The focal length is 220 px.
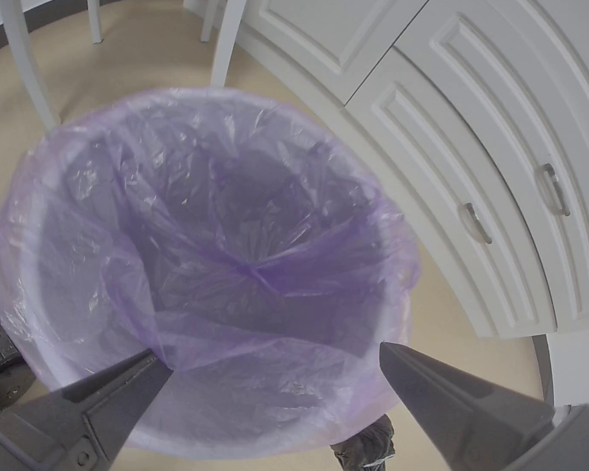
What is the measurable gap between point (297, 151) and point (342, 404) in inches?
6.66

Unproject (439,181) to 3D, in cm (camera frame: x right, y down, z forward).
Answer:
(32.1, -11.8, 44.2)

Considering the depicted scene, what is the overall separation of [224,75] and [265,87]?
240 millimetres

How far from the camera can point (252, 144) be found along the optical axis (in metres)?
0.164

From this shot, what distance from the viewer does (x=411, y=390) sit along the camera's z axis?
6.8 cm

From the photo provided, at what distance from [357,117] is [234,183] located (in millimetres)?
426

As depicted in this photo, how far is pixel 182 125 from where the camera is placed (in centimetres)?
13.8

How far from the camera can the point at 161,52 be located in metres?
0.430

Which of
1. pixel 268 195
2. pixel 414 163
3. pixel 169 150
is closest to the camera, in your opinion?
pixel 169 150

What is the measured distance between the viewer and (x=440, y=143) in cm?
39.5

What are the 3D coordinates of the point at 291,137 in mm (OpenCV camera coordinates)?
(-2, -74, 161)

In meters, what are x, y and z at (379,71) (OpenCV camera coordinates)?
(0.183, -0.335, 0.386)

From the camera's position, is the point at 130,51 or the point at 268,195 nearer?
the point at 268,195

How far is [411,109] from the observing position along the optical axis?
15.56 inches

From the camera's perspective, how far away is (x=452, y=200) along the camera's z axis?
0.442 metres

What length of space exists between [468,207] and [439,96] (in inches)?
9.36

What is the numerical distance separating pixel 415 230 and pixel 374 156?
0.218 meters

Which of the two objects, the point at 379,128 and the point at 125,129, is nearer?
the point at 125,129

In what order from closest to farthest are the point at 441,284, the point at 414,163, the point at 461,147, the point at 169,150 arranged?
the point at 169,150 < the point at 461,147 < the point at 414,163 < the point at 441,284

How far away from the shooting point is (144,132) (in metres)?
0.122

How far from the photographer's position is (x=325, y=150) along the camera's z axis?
16.1cm

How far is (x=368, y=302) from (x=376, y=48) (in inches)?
19.08

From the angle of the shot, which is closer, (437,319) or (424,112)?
(424,112)
